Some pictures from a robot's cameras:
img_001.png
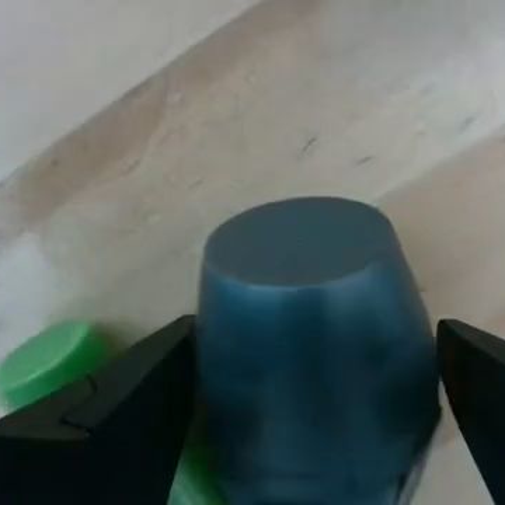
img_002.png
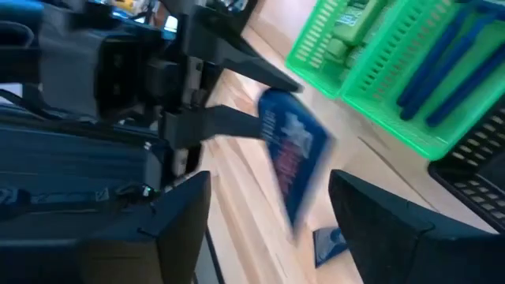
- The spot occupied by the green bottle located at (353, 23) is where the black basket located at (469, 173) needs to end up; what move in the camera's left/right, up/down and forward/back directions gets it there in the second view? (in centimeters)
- 6.4 centimeters to the left, then 15.7 centimeters up, then 7.8 centimeters forward
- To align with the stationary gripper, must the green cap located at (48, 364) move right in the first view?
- Yes
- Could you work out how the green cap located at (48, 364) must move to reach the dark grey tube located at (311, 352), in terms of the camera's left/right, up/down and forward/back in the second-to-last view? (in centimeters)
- 5.5 centimeters to the right, then 0.6 centimeters up, then 1.5 centimeters back
